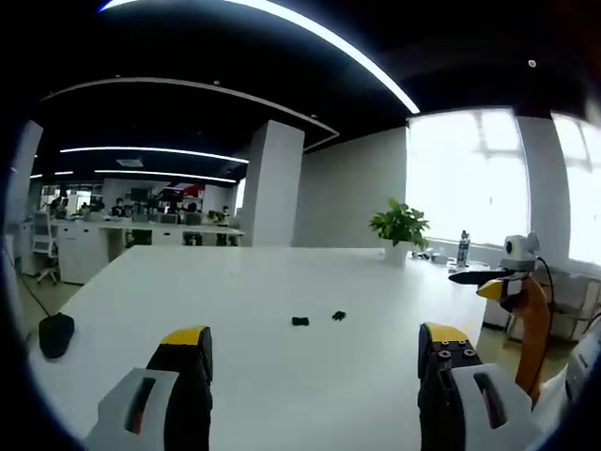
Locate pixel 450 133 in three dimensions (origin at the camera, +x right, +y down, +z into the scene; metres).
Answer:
(1.848, -1.338, 1.846)

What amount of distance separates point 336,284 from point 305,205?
354.9cm

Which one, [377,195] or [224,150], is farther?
[224,150]

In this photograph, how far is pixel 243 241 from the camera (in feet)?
10.53

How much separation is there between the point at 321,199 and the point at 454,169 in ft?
7.82

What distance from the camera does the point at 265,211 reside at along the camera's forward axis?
9.854ft

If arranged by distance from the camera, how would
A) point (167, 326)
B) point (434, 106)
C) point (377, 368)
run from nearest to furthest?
point (377, 368) → point (167, 326) → point (434, 106)

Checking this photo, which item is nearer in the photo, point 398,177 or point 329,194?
point 398,177

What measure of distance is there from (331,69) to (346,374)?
2.71 metres

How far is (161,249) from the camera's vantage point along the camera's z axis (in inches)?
29.52

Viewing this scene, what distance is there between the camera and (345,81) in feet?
6.45

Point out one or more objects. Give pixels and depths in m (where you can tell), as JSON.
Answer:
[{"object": "potted plant", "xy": [401, 230], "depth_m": 1.029}, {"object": "bottle", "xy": [464, 248], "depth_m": 1.023}, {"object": "black mouse", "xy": [54, 334]}, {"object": "white table", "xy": [254, 282], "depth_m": 0.529}]

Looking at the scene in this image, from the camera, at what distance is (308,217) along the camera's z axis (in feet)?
13.03

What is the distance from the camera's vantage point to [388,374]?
192mm

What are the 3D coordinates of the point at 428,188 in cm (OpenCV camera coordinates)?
(155.9, -62.5, 219.4)

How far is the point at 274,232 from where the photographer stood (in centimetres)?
314.7

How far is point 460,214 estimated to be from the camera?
1.86m

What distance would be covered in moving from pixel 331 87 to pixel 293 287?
2.71 m
